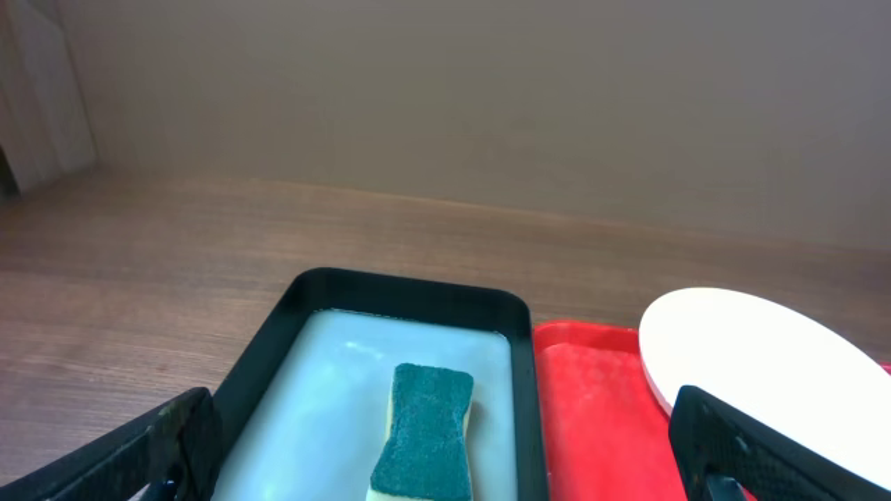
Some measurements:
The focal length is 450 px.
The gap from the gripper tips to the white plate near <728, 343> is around 37.0 cm.
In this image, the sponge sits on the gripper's left.
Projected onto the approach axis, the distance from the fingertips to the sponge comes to 9.1 cm.
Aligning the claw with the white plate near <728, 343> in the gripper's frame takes 23.7 cm right and 16.2 cm down.
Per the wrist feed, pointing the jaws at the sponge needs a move down.
